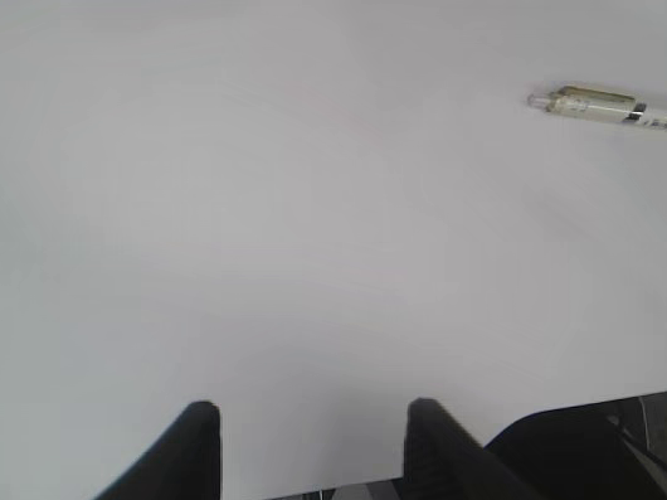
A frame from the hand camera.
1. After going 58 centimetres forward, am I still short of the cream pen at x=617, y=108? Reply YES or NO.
NO
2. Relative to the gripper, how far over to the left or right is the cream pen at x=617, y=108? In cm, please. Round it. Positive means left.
-17
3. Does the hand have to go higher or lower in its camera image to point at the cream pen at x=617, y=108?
up
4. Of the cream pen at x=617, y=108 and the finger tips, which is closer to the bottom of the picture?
the finger tips
